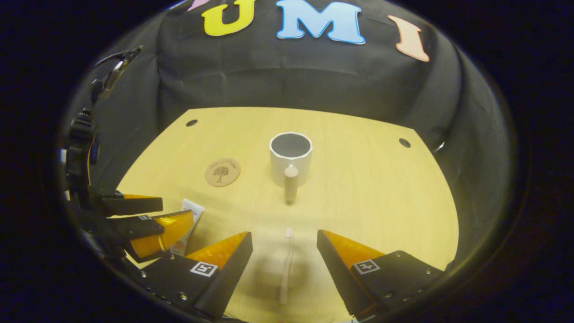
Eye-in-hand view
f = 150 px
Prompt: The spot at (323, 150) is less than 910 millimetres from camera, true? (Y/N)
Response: Y

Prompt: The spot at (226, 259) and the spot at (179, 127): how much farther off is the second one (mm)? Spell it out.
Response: four hundred fifty millimetres

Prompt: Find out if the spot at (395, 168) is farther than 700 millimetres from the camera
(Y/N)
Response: N

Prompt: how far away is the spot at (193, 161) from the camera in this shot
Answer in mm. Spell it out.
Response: three hundred seventy-five millimetres

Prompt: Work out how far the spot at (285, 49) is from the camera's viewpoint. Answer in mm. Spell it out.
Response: four hundred sixty-four millimetres

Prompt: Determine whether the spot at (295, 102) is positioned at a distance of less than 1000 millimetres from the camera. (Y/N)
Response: Y

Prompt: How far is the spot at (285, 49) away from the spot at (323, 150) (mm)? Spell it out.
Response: five hundred eleven millimetres

